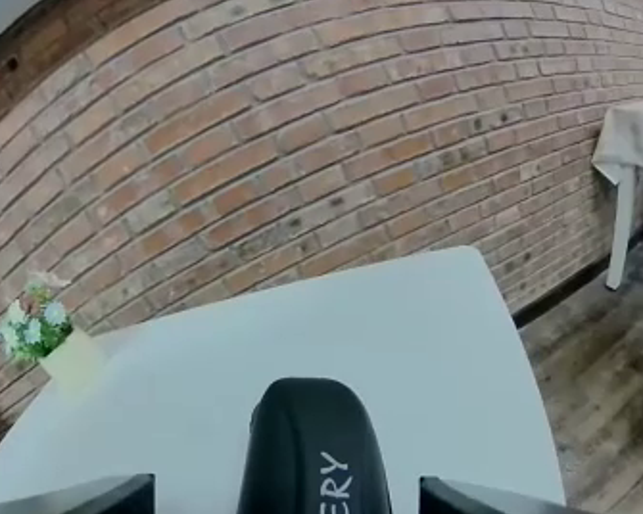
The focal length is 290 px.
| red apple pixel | Not in view. |
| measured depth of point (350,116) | 66.4 cm. |
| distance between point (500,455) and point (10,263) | 91.9 cm. |
